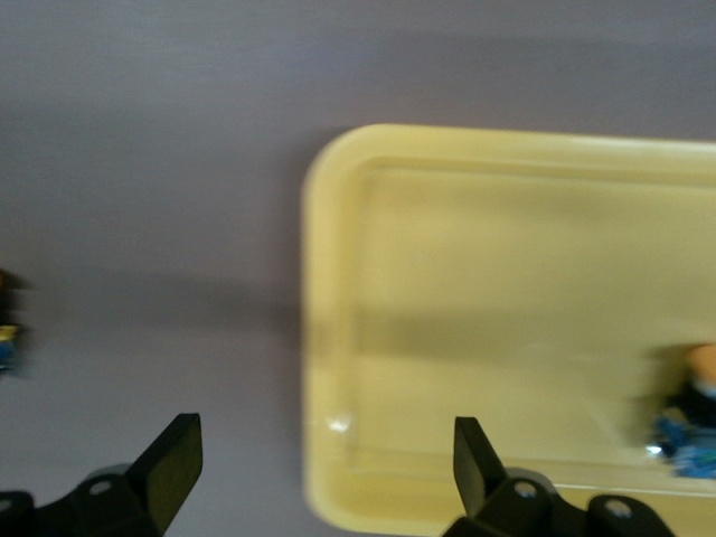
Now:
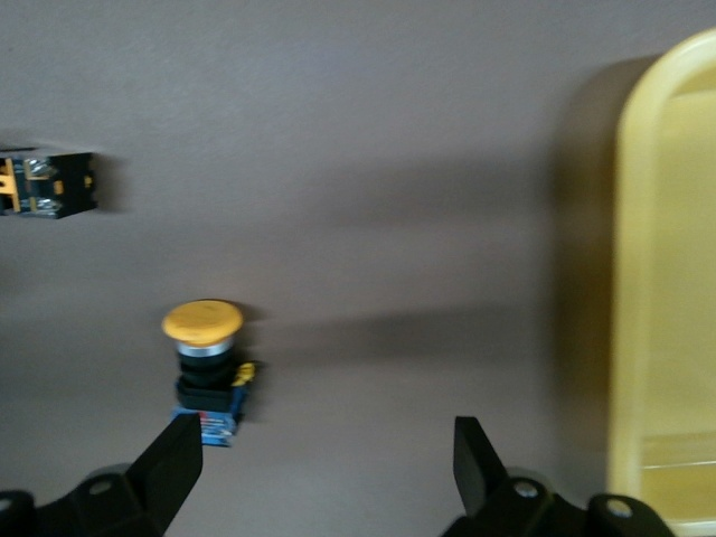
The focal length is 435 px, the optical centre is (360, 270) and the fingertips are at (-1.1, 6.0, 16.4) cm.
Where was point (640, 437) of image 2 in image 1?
[334, 449]
